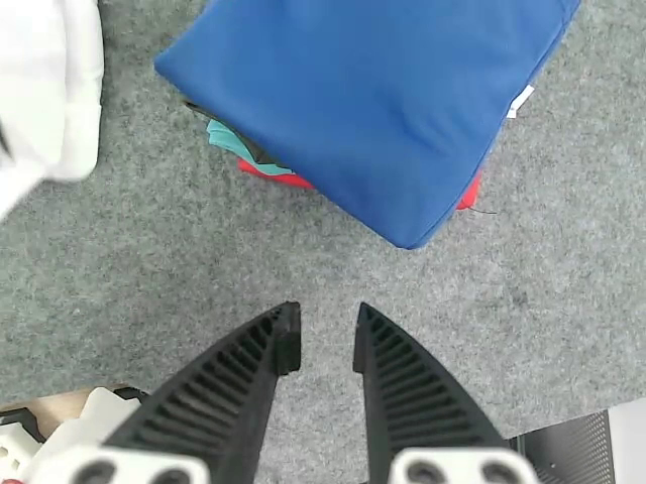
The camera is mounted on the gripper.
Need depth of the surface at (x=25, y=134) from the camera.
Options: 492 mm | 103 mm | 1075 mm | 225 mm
225 mm
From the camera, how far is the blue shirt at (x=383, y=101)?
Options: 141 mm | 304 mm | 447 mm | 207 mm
207 mm
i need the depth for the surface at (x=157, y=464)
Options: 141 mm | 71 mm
71 mm
